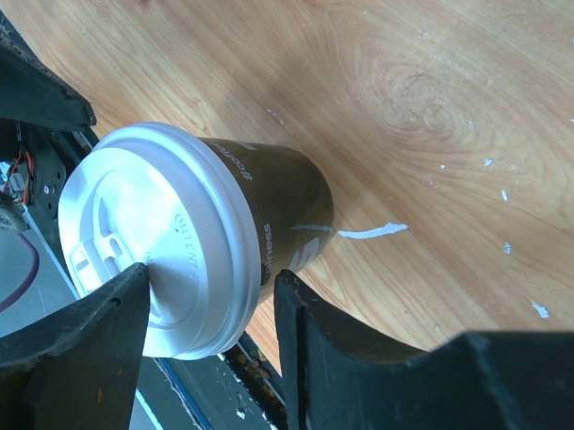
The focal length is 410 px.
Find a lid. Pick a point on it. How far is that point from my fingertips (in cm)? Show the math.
Where the fingertips would meet: pixel (211, 273), depth ≈ 14.9 cm
Lid: pixel (155, 211), depth ≈ 13.0 cm
Ahead = object depth - fingertip depth = 13.0 - 14.9 = -1.9 cm
Right of the fingertips ≈ -1.7 cm
Down from the fingertips ≈ -2.2 cm
Distance = √(ahead² + right² + down²) = √((-1.9)² + (-1.7)² + (-2.2)²) = 3.4 cm
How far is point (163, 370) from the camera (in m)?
0.328
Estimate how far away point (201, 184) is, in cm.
12.4
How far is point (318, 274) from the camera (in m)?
0.217
